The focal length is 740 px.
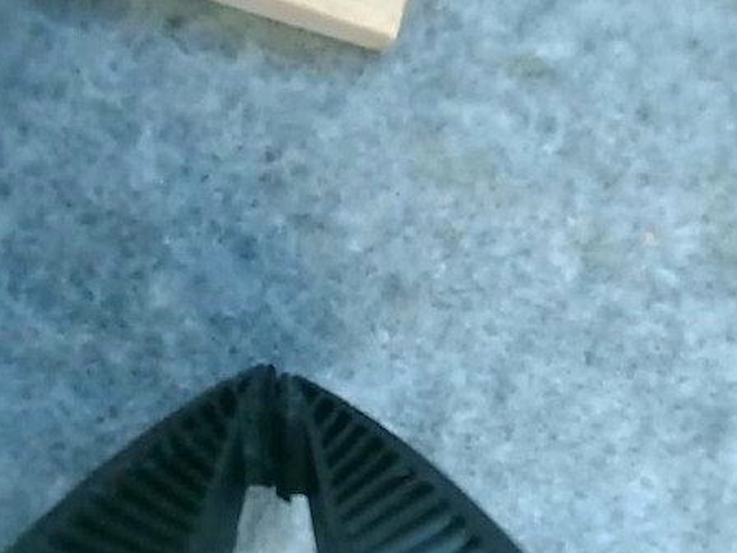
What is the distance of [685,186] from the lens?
138mm

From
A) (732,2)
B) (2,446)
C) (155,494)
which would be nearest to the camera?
(155,494)

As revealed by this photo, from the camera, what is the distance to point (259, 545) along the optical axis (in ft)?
0.410

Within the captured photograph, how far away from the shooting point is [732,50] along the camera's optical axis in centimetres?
13.9

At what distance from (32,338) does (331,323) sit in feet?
0.162

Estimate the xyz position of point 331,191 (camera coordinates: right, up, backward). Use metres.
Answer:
(-0.006, 0.015, -0.127)

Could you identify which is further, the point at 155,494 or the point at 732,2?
the point at 732,2

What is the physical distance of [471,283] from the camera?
0.132 m

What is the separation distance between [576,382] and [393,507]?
5.6cm

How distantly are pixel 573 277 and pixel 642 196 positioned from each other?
0.064ft

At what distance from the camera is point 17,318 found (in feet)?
0.391

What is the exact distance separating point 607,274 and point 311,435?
2.53 inches

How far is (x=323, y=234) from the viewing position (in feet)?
0.417

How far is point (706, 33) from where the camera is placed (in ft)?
0.454

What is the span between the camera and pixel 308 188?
12.6cm

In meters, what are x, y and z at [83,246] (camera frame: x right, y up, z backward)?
(-0.047, 0.005, -0.120)

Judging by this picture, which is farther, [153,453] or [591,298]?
[591,298]

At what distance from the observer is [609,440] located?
13.8 cm

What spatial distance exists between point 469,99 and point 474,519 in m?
0.072

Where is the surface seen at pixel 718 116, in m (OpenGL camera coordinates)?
(0.064, 0.029, -0.139)

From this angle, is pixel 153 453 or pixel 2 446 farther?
pixel 2 446

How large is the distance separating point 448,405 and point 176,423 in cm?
5.0

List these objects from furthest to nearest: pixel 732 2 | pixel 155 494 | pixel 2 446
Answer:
1. pixel 732 2
2. pixel 2 446
3. pixel 155 494
